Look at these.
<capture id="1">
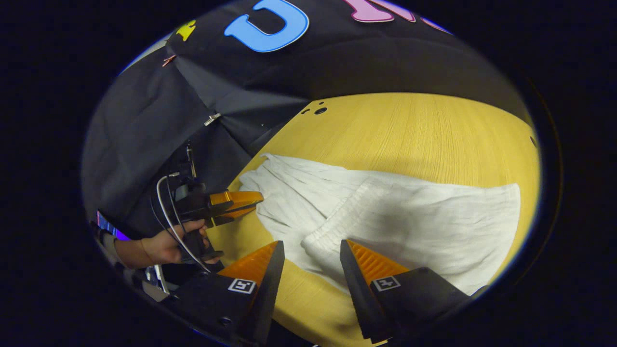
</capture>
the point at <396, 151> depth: 27 centimetres
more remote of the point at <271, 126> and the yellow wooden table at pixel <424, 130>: the point at <271, 126>
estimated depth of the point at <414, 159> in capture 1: 23 centimetres
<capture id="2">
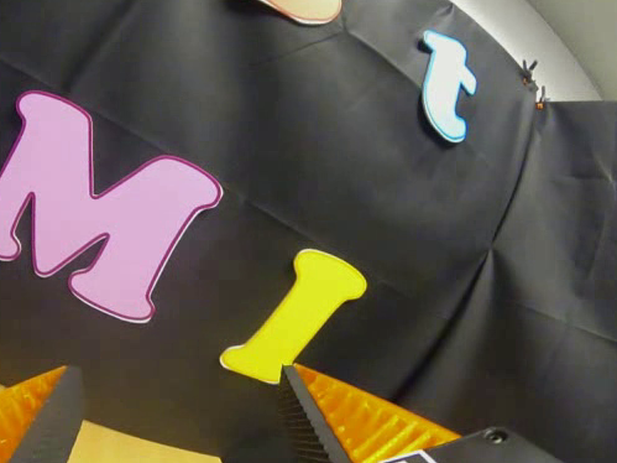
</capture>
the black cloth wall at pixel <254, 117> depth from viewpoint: 64 centimetres
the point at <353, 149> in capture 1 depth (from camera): 34 centimetres
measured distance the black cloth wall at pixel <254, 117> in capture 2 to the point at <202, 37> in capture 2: 18 centimetres
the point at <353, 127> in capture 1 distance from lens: 39 centimetres
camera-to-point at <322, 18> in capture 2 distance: 68 centimetres
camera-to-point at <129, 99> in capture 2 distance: 54 centimetres
